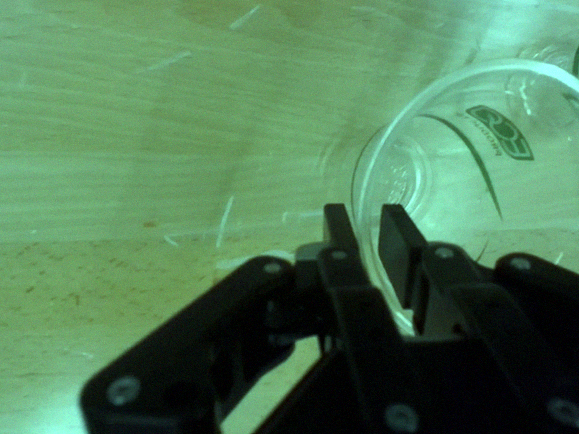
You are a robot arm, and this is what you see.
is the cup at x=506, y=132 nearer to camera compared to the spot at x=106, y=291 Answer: No
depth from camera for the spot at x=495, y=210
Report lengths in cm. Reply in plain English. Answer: It's 26.5 cm away.
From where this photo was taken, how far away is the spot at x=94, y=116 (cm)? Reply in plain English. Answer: Its depth is about 21.0 cm.
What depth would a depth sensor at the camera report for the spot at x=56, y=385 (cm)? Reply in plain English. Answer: 22.4 cm, roughly.
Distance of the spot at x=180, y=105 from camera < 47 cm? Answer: Yes
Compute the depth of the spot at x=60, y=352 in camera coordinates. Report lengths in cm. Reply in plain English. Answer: Maybe 22.2 cm.
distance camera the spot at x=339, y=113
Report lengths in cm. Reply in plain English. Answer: 23.4 cm or so.
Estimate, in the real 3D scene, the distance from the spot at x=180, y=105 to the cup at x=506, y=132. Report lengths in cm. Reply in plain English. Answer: Looks like 18.5 cm.
